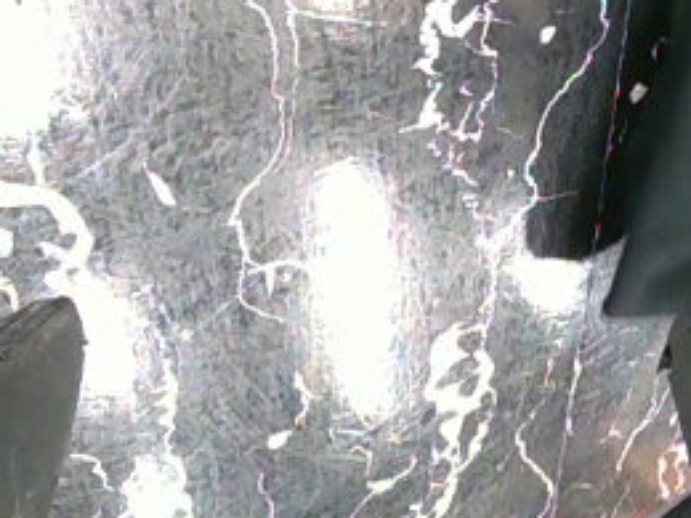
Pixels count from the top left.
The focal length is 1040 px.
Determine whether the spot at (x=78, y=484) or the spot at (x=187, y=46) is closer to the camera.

spot at (x=187, y=46)

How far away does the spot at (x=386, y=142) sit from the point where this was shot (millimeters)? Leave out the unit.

237

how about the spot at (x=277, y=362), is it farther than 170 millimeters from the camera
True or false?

true

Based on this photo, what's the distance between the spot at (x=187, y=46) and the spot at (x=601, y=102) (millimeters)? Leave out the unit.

130

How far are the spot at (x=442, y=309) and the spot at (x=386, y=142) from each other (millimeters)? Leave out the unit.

68

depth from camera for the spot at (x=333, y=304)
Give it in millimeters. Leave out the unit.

260

